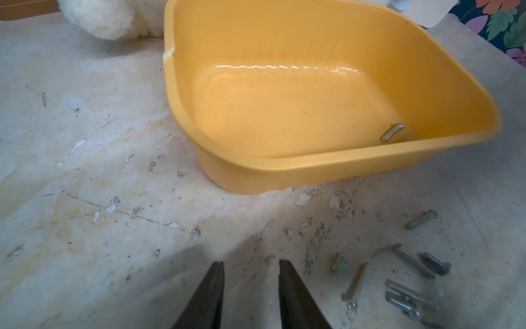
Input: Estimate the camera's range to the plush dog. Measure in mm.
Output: 145
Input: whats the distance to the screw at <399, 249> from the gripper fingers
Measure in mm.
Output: 121
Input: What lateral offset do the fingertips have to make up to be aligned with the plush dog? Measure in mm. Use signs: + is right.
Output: -111
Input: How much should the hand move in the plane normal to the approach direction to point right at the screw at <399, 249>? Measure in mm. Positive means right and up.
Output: (111, -31)
